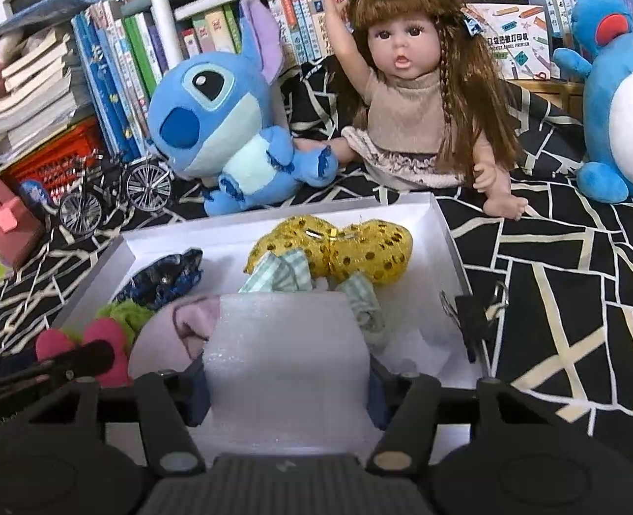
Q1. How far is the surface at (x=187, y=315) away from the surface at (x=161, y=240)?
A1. 153 millimetres

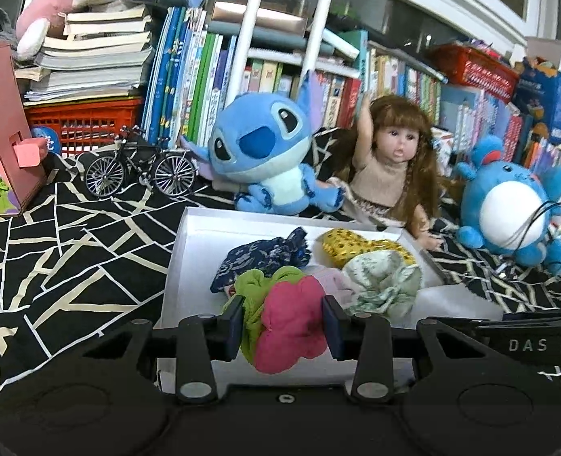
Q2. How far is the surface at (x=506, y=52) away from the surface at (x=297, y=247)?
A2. 931 millimetres

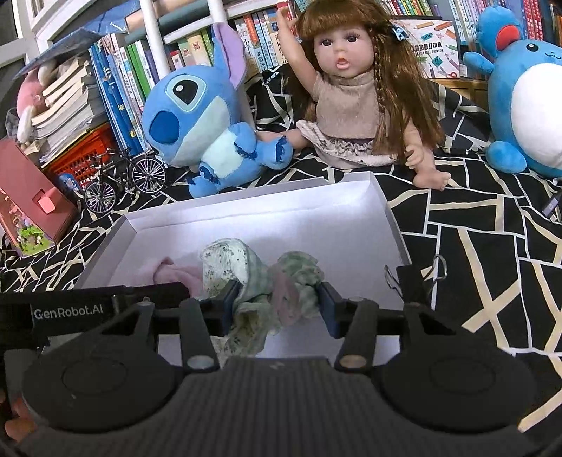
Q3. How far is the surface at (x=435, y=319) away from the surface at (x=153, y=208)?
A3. 290 millimetres

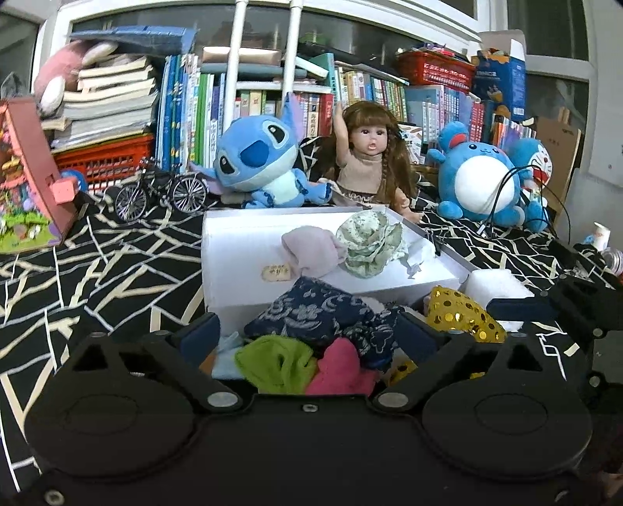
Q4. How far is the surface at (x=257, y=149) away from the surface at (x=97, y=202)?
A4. 304 millimetres

